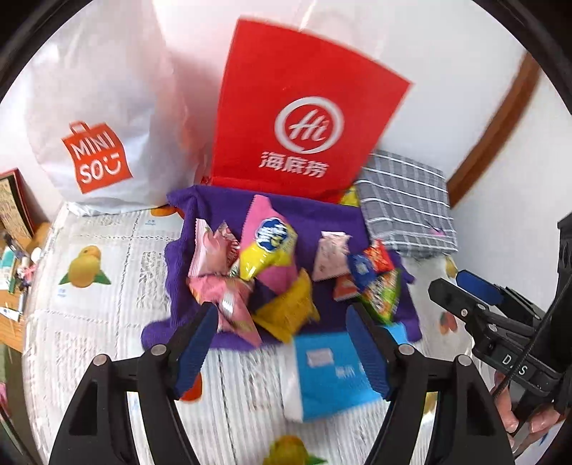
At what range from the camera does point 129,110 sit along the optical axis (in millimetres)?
145

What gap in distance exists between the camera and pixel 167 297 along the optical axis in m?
0.23

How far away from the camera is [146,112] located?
0.520 ft

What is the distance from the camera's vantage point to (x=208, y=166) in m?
0.33

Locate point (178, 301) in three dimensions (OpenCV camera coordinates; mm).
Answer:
(-108, 54, 204)

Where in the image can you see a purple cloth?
[321, 222]

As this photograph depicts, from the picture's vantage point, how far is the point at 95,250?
0.22 m

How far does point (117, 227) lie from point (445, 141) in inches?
28.17

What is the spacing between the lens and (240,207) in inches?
12.50

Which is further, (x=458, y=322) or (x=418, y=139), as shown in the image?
(x=418, y=139)

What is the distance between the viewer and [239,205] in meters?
0.32

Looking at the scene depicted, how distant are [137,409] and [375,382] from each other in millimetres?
239

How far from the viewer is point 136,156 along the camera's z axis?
194 mm

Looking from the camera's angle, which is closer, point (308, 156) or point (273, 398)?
point (273, 398)

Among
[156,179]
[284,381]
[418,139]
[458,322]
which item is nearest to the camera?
[284,381]

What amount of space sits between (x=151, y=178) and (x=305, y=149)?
0.21m

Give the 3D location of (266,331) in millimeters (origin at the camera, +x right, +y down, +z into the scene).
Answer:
(-17, 85, 217)

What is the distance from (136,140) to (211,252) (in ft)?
0.50
